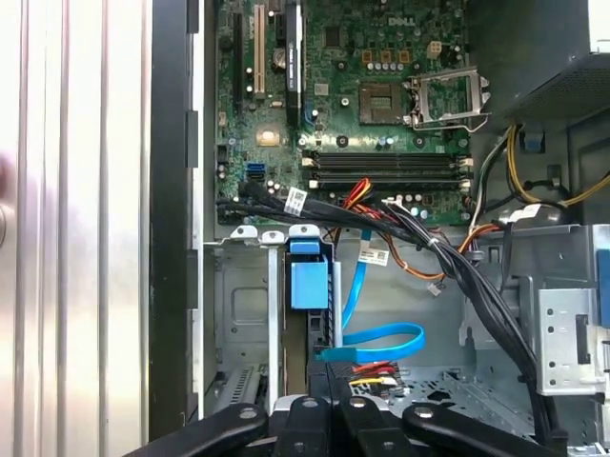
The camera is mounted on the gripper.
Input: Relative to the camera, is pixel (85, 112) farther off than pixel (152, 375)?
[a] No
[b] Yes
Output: [b] Yes
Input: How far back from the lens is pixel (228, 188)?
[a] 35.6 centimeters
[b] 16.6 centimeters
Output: [a] 35.6 centimeters
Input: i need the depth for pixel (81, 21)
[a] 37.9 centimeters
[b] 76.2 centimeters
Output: [a] 37.9 centimeters
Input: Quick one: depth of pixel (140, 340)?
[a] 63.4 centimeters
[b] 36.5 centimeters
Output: [b] 36.5 centimeters
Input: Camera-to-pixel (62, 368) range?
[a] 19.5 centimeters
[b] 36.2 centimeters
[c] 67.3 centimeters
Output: [b] 36.2 centimeters
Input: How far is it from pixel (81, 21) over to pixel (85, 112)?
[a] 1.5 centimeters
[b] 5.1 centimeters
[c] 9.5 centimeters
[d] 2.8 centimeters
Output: [c] 9.5 centimeters
